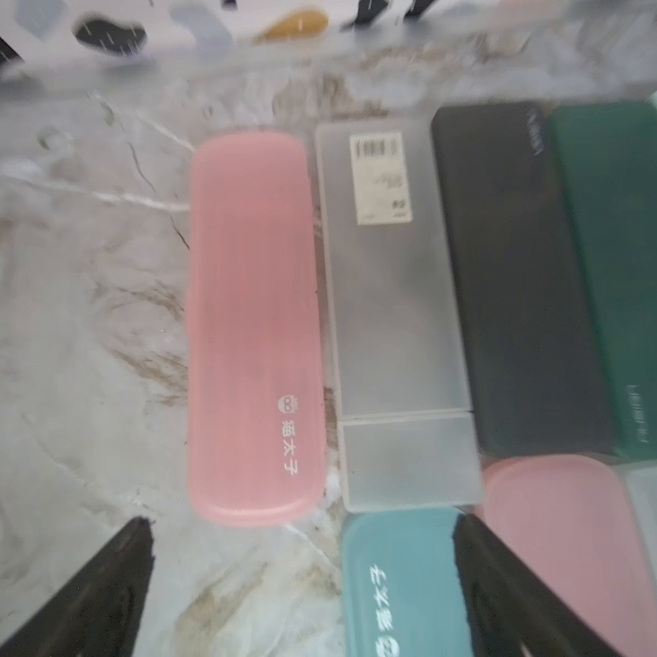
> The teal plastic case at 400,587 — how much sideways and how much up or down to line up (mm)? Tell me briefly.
You'd go 47mm to the right and 100mm down.
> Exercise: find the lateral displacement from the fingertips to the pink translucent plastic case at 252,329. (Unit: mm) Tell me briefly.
I'd say 31mm to the left.
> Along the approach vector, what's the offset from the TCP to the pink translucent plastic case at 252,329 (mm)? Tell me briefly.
About 124mm along the axis.
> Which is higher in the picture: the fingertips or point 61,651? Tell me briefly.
In the picture, the fingertips appear higher than point 61,651.
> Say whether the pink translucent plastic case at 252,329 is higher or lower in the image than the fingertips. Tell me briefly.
The pink translucent plastic case at 252,329 is higher in the image.
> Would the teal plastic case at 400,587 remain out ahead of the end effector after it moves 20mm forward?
Yes
